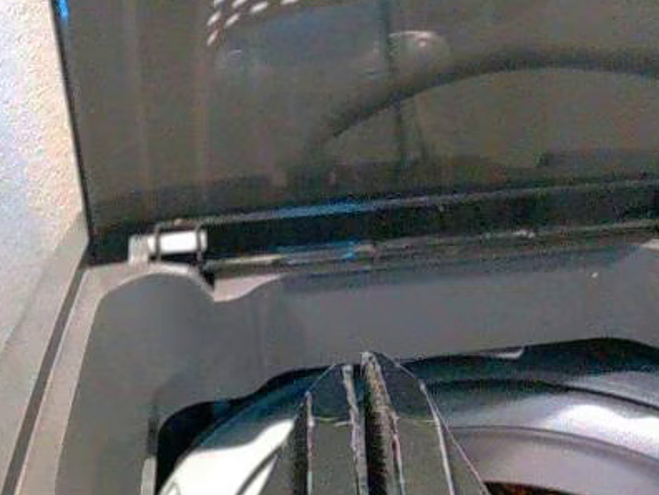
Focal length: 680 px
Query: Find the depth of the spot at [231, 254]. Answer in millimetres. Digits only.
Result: 386
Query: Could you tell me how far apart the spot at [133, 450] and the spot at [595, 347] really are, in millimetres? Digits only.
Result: 338
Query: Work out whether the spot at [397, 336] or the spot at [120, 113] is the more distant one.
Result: spot at [397, 336]
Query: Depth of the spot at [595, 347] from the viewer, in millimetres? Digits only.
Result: 491
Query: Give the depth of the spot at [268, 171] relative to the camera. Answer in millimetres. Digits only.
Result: 398
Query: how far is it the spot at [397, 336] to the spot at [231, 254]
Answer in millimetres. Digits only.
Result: 114
